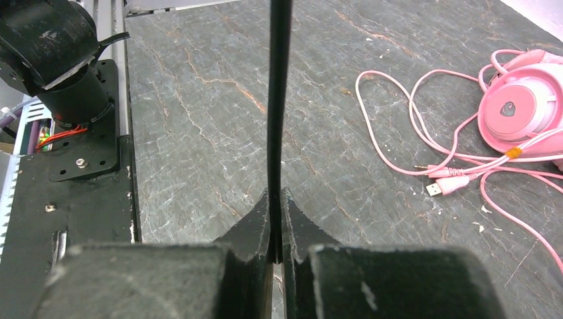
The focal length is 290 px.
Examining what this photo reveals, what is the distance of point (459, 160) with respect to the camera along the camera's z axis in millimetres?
342

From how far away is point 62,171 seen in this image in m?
0.309

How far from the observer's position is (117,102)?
370mm

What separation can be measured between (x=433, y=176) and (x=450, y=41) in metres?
0.299

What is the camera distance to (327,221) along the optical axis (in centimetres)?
29.5

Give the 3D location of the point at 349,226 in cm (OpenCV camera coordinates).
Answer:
(7.1, 6.7, 29.3)

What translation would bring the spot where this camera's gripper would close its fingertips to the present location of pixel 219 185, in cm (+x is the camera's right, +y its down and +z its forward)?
(-6.5, 1.0, 16.6)

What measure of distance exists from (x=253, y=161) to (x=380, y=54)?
0.928 ft

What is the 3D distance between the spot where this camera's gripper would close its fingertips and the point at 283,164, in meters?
0.184

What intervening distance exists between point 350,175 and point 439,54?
291 mm

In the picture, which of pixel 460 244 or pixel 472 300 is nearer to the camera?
pixel 472 300

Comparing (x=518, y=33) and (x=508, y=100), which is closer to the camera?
(x=508, y=100)

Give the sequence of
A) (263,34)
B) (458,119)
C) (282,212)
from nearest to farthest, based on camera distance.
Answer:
1. (282,212)
2. (458,119)
3. (263,34)

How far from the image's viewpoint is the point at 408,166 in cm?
33.6

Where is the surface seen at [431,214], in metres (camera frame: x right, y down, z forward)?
(0.160, 0.058, 0.302)

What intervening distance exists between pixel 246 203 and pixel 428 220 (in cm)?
19.1

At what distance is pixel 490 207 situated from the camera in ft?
1.014

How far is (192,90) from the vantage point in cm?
39.8

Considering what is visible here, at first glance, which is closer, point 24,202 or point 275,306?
point 275,306

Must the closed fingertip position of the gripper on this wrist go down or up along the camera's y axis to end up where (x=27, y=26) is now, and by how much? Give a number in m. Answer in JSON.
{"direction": "up", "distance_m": 0.128}

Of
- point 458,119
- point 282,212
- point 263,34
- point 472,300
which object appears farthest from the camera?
point 263,34

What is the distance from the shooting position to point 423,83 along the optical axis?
419mm

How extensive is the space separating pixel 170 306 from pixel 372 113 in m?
0.384

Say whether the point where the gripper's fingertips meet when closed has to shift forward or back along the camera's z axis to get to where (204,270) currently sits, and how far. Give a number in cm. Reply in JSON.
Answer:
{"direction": "back", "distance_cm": 11.8}

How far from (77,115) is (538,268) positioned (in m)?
0.507

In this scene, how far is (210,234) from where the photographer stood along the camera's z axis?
284 millimetres

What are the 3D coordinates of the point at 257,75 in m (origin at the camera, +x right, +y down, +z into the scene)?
(-0.032, -0.124, 0.419)
